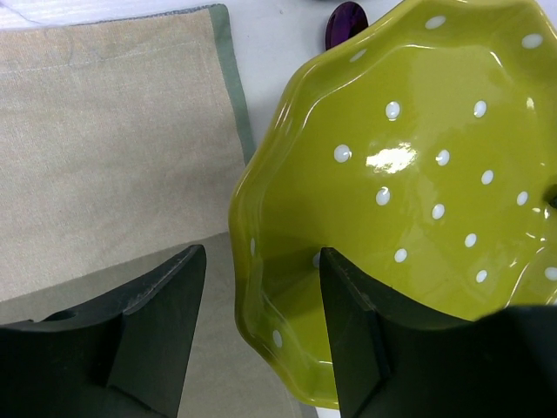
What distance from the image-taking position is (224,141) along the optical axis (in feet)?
0.778

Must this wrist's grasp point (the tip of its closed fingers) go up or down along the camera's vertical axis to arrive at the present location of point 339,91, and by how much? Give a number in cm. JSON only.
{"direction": "up", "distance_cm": 6.5}

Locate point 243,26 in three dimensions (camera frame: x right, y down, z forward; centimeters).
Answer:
(-2.2, -12.9, 23.1)

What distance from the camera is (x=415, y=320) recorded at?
0.224 ft

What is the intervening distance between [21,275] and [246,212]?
177mm

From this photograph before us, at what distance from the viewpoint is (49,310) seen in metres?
0.222

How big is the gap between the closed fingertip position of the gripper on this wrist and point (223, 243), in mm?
108

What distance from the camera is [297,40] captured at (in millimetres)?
245

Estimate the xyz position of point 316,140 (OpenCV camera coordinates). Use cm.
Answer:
(1.7, -3.0, 13.7)

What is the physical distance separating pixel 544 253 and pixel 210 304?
21.7 centimetres

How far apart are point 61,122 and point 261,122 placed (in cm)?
12.8

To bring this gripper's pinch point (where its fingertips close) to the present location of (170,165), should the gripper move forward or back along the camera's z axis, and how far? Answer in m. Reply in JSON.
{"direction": "forward", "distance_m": 0.079}

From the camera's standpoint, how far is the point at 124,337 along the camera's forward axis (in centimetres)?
7.1

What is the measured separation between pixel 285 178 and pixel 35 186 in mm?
167

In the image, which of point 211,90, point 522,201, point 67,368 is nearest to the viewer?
point 67,368

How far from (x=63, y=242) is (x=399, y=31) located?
8.78 inches

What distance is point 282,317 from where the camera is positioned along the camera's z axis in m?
0.152

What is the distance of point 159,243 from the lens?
238mm

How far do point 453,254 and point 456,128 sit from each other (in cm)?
6.3

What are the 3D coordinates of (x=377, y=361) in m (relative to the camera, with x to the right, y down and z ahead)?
(0.020, 0.029, 0.067)

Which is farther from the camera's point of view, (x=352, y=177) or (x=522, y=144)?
(x=522, y=144)

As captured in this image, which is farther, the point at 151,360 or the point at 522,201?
the point at 522,201

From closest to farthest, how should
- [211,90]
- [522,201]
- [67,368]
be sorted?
[67,368]
[522,201]
[211,90]

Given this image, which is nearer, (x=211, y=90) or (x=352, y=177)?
(x=352, y=177)

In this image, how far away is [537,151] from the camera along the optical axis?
17.2cm

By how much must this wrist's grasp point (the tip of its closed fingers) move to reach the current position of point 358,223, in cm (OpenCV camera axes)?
(4.3, -1.3, 0.3)

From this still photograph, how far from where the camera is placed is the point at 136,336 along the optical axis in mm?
77
